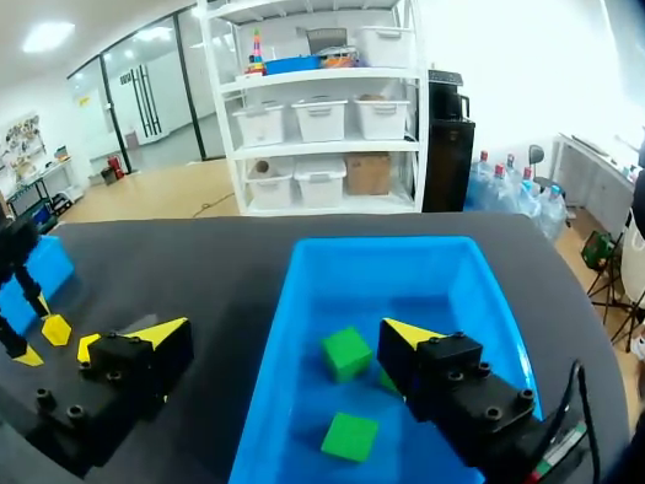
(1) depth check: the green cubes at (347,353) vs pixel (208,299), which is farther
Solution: Pixel (208,299).
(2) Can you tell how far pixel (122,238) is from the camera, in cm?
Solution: 39.2 cm.
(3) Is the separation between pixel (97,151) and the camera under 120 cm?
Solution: No.
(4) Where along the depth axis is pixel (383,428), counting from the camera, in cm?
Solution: 15.4 cm.
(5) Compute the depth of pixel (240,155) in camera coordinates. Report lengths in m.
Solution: 1.352 m.
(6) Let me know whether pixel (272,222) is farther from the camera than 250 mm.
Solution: Yes.
